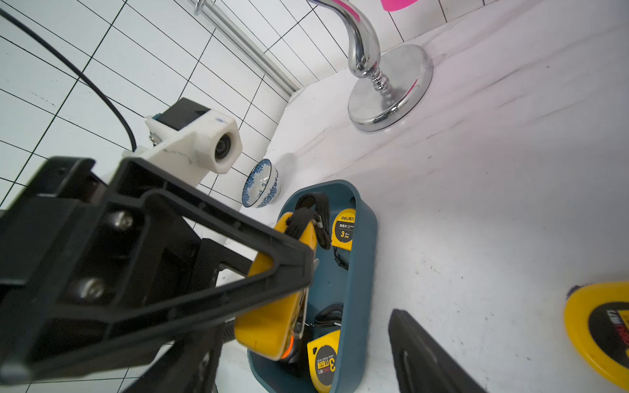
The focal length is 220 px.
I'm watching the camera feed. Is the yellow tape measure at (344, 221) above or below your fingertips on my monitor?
above
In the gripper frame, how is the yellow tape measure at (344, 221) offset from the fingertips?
5.2cm right, 8.4cm down and 20.6cm forward
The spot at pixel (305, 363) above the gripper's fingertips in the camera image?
nope
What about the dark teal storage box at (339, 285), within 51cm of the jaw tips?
yep
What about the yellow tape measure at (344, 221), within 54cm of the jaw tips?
yep
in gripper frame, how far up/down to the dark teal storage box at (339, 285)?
15.6cm down
